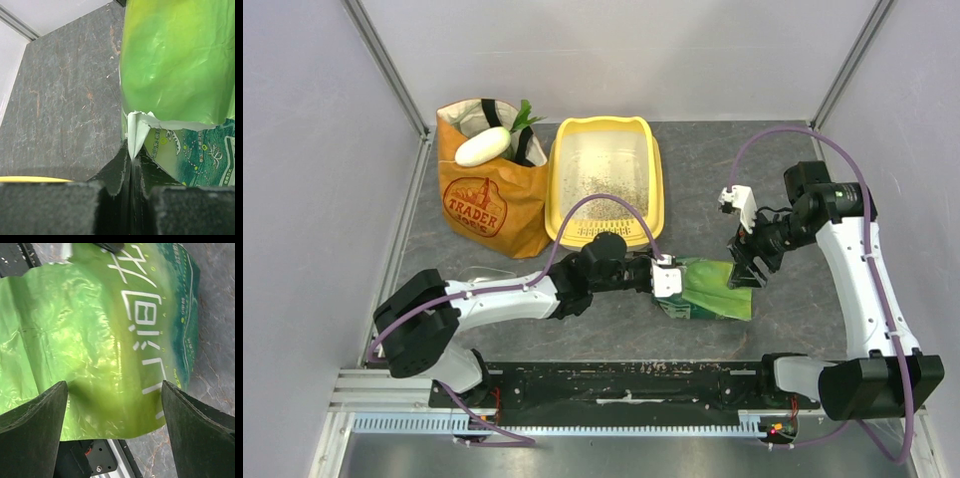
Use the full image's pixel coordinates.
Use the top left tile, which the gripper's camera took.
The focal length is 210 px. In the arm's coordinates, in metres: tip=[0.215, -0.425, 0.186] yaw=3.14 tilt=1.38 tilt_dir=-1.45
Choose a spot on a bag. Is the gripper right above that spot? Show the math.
Bag: pixel (136, 130)
Spot straight below the gripper: (203, 180)
Gap right in the picture ≈ 0.023 m, ignoring height (the point only appears left of the landing spot because of the viewpoint)
Gap up in the picture ≈ -0.007 m, ignoring height (the point only appears above the landing spot because of the viewpoint)
Picture right, in the arm's axes = (cos(yaw), sin(yaw)) = (cos(3.14), sin(3.14)) = (-1.000, 0.002)
Picture up, in the arm's axes = (-sin(yaw), cos(yaw)) = (-0.002, -1.000)
Move = gap right × picture right + gap up × picture up = 0.023 × (-1.000, 0.002) + (-0.007) × (-0.002, -1.000) = (-0.023, 0.007) m
Goal = tip + move = (0.215, -0.425) + (-0.023, 0.007) = (0.192, -0.418) m
Distance to move = √((-0.023)² + 0.007²) = 0.024 m
Lined up (within 0.02 m)? 0.024 ≥ 0.02, so no
